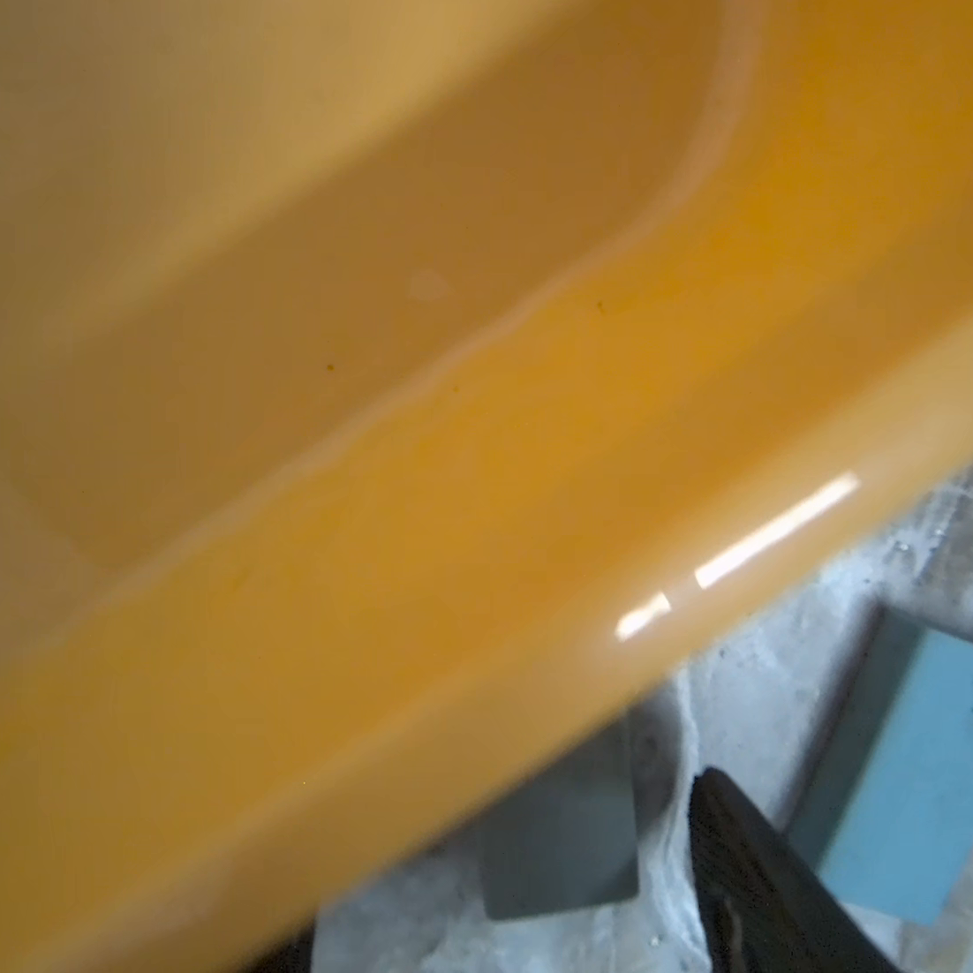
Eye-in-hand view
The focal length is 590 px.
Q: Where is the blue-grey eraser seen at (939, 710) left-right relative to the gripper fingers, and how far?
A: 67 mm to the right
